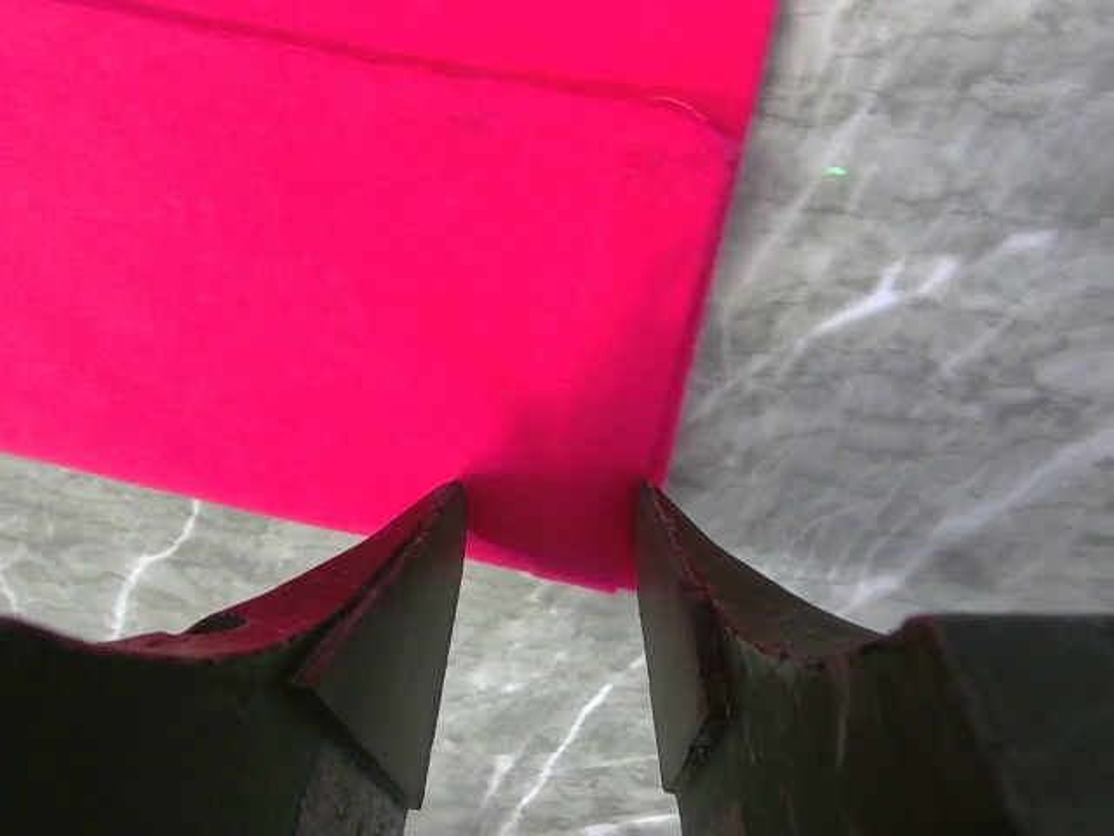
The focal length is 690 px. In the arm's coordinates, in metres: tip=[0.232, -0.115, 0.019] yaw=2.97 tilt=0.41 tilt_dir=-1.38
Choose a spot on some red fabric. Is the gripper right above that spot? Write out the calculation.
Red fabric: at (342, 256)
Going straight down, the gripper lands at: (551, 484)
Gap right in the image: about -0.042 m
Gap up in the image: about 0.051 m
Image right, in the arm's axes = (cos(yaw), sin(yaw)) = (cos(2.97), sin(2.97)) = (-0.985, 0.171)
Image up, in the arm's axes = (-sin(yaw), cos(yaw)) = (-0.171, -0.985)
Move = gap right * image right + gap up * image up = -0.042 * (-0.985, 0.171) + 0.051 * (-0.171, -0.985) = (0.033, -0.057) m
Goal = tip + move = (0.232, -0.115) + (0.033, -0.057) = (0.265, -0.172) m
Length of the move = sqrt(0.033^2 + (-0.057)^2) = 0.066 m
Lined up (within 0.02 m)? 0.066 >= 0.02, so no
